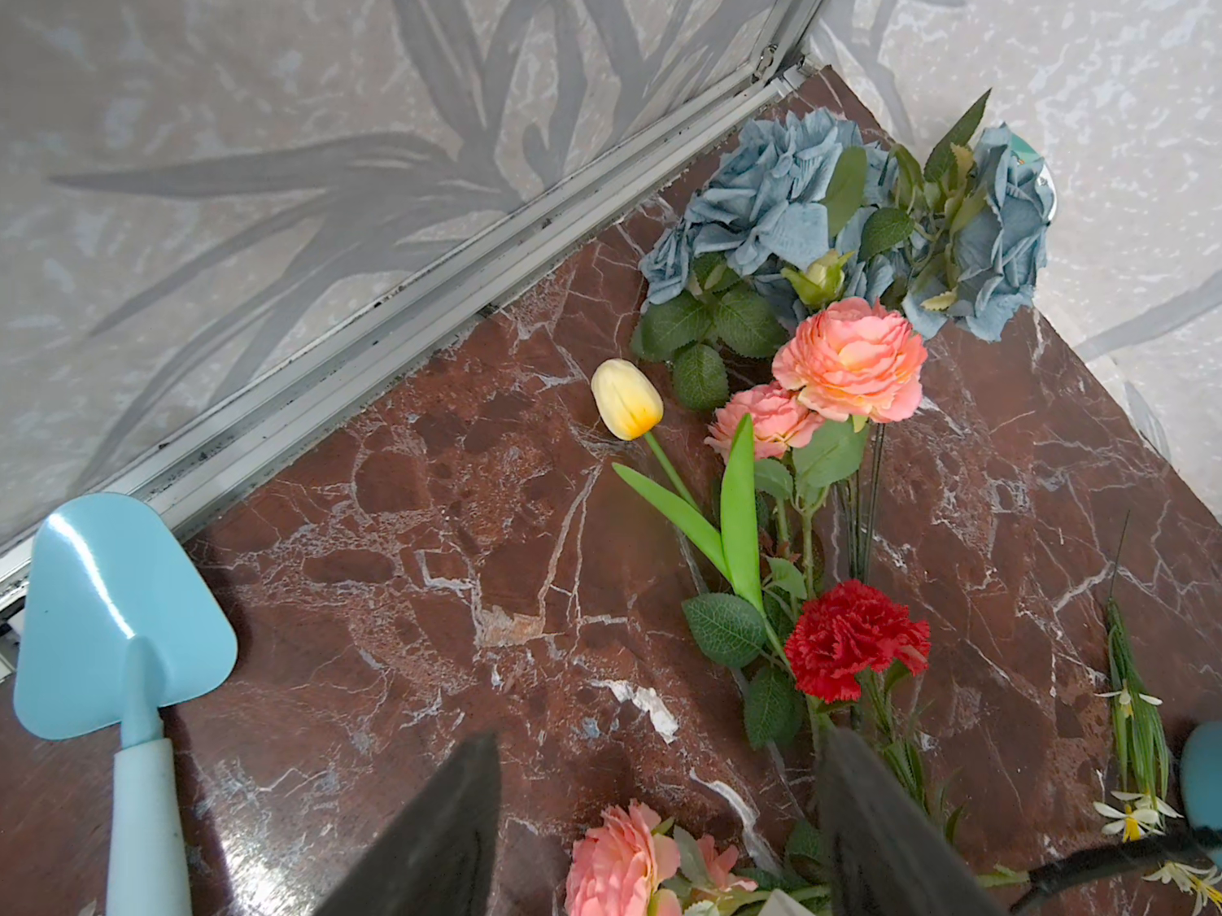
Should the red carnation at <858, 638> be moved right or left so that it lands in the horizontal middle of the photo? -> Left.
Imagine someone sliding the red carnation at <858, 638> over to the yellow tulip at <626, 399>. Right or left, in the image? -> Left.
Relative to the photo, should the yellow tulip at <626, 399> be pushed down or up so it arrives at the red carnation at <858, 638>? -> Down.
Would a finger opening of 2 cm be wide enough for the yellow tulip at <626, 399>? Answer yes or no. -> No.
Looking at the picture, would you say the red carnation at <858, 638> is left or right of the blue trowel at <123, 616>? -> Right.
